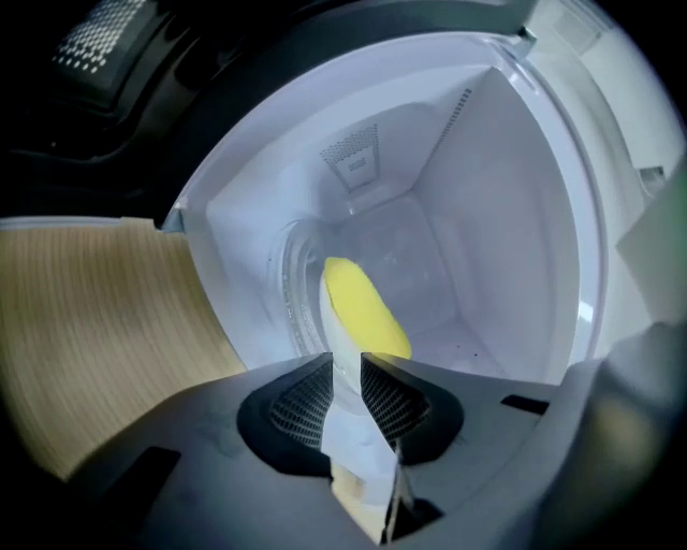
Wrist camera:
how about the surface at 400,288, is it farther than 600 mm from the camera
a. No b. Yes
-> a.
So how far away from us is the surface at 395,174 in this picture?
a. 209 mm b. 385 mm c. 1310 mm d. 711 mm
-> a.
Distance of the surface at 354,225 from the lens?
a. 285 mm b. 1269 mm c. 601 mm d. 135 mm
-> a.
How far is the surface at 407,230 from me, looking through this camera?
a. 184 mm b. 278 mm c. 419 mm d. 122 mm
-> b.
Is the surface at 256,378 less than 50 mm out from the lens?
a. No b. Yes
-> a.
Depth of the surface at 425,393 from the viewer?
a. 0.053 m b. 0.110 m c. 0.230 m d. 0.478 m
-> a.
